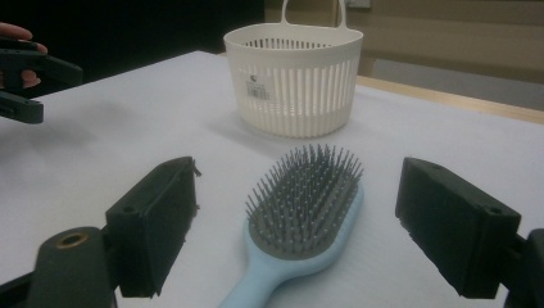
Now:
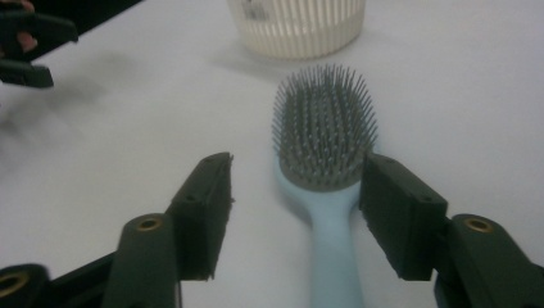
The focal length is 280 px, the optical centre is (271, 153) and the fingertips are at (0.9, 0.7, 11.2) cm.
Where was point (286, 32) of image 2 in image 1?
[283, 112]
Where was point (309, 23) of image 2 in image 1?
[304, 108]
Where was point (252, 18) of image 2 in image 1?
[253, 96]
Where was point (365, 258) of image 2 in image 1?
out of view
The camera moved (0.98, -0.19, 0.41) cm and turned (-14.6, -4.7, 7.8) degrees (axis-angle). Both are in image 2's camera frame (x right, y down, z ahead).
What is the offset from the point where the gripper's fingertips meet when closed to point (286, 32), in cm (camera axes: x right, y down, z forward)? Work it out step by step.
Same point in image 1: (283, 112)
Lens distortion: small, but there's too little parallax to triangulate reliably
Estimated depth ≈ 27.4 cm
Right of the camera = (x - centre x) · depth / focal length = (286 - 271) · 27.4 / 280 = 1.5 cm
Down from the camera = (y - centre y) · depth / focal length = (32 - 153) · 27.4 / 280 = -11.8 cm
Offset = (right, down, depth) - fingertips = (1.5, -11.8, 27.4) - (0.9, 0.7, 11.2) = (0.6, -12.5, 16.2) cm
Would the fingertips close on that exact spot? no
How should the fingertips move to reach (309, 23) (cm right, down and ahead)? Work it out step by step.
Same point in image 1: (304, 108)
Lens distortion: small
Corrected for the turn = (304, 108) rotated by (14.6, 4.7, -7.8) degrees = (319, 23)
Disparity in x = 319 - 309 = 10 px
Pixels from centre = 319 - 271 = 48 px
Depth = (focal length · move right - pixels from centre · move ahead) / disparity = (280 · 0.98 - 48 · 0.41) / 10 = (274.4 - 19.68) / 10 = 254.72 / 10 = 25.5 cm
Right of the camera = (x - centre x) · depth / focal length = (309 - 271) · 25.5 / 280 = 3.5 cm
Down from the camera = (y - centre y) · depth / focal length = (23 - 153) · 25.5 / 280 = -11.8 cm
Offset = (right, down, depth) - fingertips = (3.5, -11.8, 25.5) - (0.9, 0.7, 11.2) = (2.6, -12.5, 14.3) cm
Would the fingertips close on that exact spot? no
